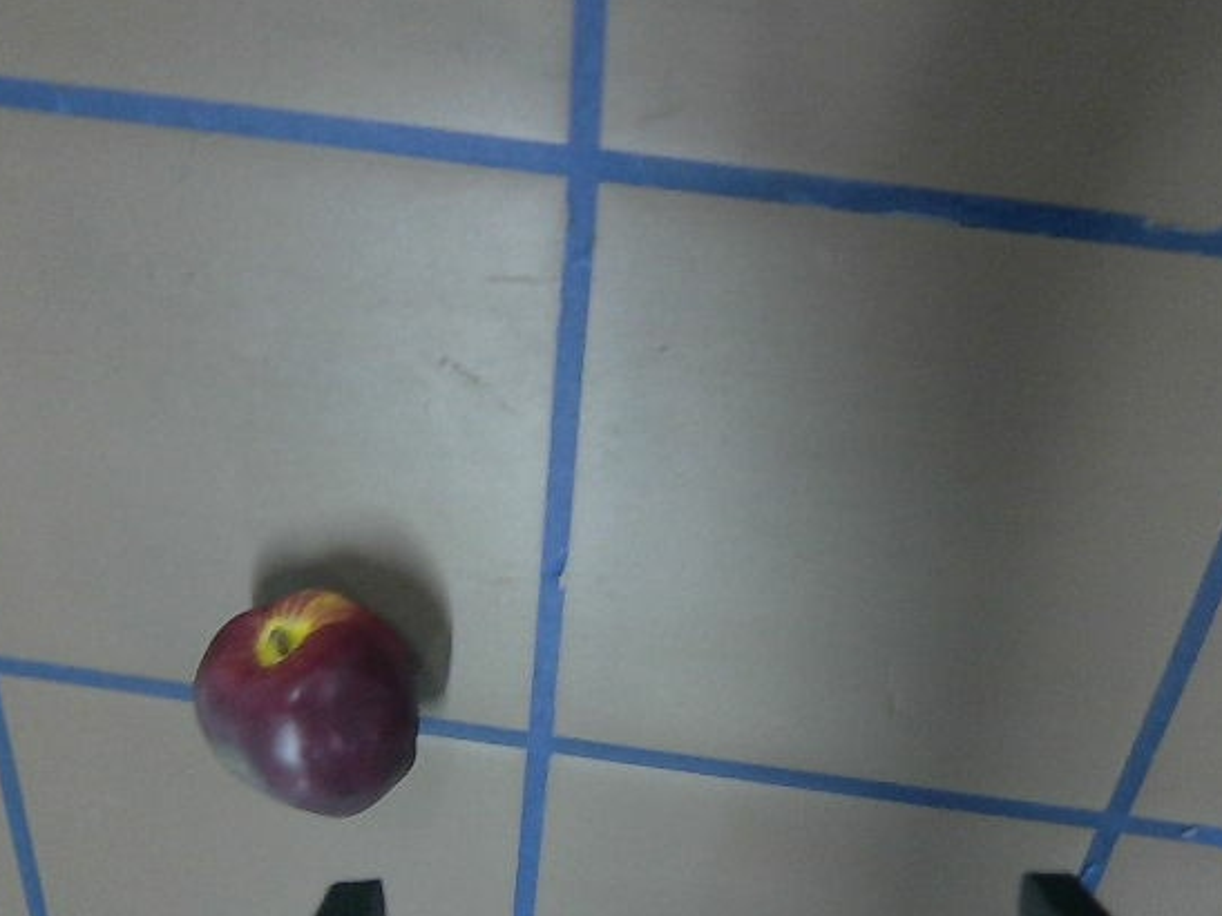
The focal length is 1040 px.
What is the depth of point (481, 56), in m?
0.316
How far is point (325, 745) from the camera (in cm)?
35.9
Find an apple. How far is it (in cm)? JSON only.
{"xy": [304, 695], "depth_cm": 35.7}
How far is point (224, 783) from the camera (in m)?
0.462
